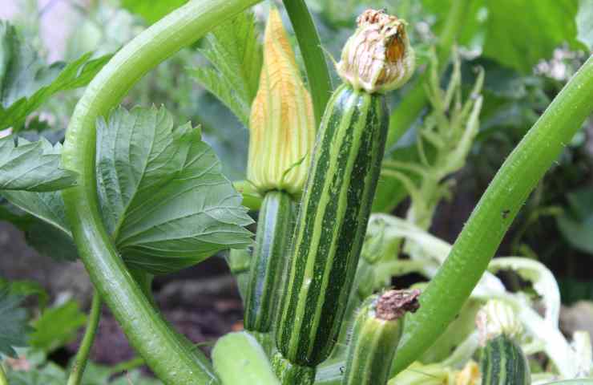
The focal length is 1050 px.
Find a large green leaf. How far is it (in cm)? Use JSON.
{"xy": [164, 192], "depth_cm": 62.5}
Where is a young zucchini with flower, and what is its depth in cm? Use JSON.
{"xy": [340, 192], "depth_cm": 53.0}
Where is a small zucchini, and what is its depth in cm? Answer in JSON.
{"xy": [268, 260], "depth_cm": 62.8}
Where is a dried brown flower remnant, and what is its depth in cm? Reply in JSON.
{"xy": [377, 54], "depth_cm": 52.2}
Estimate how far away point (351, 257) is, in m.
0.54
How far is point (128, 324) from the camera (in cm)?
58.9
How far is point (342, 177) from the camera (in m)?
0.53
